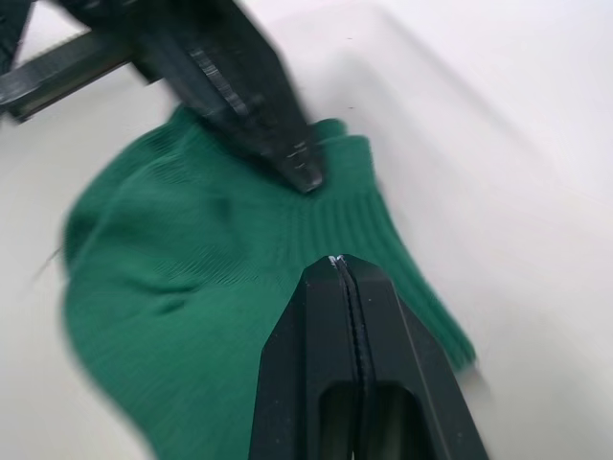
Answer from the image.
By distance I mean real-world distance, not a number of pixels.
distance from the spot at pixel [311, 277] to the spot at pixel [184, 333] is roughly 1.7 in
Of the spot at pixel [311, 277] and the spot at pixel [510, 126], the one in front from the camera's view is the spot at pixel [311, 277].
The spot at pixel [162, 399] lies at a distance from the spot at pixel [314, 331] of about 2.0 in.
The extra depth of the spot at pixel [162, 399] over the spot at pixel [314, 331] is 1.0 in.
In this image, the depth of the spot at pixel [173, 221] is roughly 4.5 in.
Looking through the camera, the spot at pixel [269, 261] is about 4.6 in away.
The distance between the camera and the spot at pixel [184, 333] comes out to 3.8 in.
The spot at pixel [510, 126] and the spot at pixel [269, 261] sit about 4.6 in from each other.
